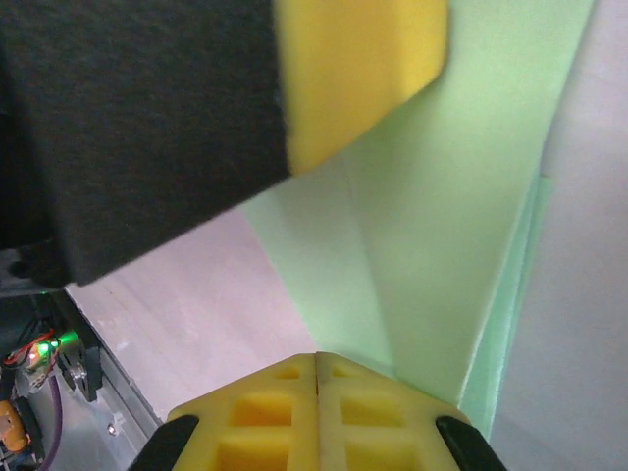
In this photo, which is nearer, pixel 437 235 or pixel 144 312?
pixel 437 235

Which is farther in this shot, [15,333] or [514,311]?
[15,333]

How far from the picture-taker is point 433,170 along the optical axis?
7.7cm

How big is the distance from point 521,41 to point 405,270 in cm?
4.9

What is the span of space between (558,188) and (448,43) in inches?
1.26

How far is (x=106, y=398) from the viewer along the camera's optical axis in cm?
29.5

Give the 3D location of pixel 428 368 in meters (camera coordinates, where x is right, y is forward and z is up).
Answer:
(0.027, 0.090, -0.031)

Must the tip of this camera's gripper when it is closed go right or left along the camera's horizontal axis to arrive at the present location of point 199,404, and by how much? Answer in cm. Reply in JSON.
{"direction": "left", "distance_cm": 2.1}

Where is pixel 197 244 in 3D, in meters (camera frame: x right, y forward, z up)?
(-0.044, 0.147, -0.004)

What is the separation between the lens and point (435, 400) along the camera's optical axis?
6.9 centimetres

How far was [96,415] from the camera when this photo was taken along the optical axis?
32.6 cm

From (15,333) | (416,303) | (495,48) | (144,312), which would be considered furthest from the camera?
(15,333)

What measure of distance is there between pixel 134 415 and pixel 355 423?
0.788 feet

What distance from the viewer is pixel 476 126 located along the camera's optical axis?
0.07 metres

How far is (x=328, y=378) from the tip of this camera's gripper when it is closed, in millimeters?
17

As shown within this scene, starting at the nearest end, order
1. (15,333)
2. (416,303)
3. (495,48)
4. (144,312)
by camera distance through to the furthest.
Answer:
1. (495,48)
2. (416,303)
3. (144,312)
4. (15,333)

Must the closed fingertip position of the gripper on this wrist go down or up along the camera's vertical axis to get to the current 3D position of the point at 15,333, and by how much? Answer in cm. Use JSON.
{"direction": "down", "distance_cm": 4.3}

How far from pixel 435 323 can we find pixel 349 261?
2.5cm

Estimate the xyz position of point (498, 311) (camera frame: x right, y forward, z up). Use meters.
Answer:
(0.037, 0.075, -0.015)

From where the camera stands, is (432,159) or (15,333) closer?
(432,159)

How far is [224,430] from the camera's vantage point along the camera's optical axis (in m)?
0.06

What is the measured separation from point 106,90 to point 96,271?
0.079ft

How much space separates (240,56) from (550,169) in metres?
0.05

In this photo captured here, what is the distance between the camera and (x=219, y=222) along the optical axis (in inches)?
5.27

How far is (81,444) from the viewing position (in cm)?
39.9

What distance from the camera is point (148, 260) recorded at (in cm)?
18.2

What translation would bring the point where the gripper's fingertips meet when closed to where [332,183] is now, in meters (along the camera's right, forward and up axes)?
(0.004, 0.002, 0.047)
